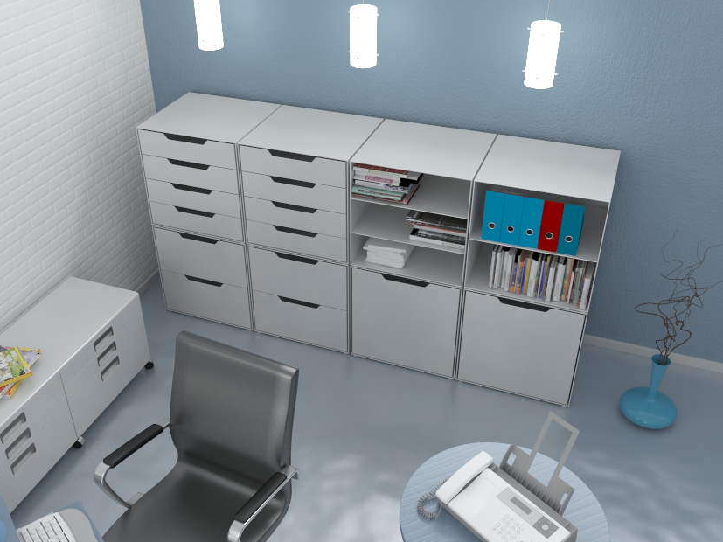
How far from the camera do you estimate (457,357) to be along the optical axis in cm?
392

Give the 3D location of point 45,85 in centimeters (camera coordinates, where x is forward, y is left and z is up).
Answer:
(356, 147, 87)

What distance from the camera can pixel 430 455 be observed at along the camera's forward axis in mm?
3579

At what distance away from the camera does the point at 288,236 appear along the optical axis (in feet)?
12.8

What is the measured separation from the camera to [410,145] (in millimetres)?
3672

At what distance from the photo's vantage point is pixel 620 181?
12.3ft

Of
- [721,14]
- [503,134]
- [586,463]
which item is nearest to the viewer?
[721,14]

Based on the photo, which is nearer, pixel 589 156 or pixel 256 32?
pixel 589 156

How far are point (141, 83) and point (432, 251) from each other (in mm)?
1873

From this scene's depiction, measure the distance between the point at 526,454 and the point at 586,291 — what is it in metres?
1.28

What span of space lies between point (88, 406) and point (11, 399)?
0.47 m

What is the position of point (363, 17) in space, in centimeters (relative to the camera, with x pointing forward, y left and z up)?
(341, -1, 112)

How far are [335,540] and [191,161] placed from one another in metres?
1.93

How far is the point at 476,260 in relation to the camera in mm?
3848

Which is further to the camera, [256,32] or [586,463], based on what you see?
[256,32]

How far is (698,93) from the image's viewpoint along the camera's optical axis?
11.2 ft

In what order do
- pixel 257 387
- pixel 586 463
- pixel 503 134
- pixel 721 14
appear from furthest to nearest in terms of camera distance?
pixel 503 134 > pixel 586 463 > pixel 721 14 > pixel 257 387

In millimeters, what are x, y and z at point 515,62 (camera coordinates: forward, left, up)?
(3603, -711, 965)

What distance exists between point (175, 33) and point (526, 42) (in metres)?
1.87

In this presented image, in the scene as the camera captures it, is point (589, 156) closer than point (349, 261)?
Yes

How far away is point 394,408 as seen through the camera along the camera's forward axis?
3.83 m

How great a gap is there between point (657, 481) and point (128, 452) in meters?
2.27

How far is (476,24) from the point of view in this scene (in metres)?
3.57
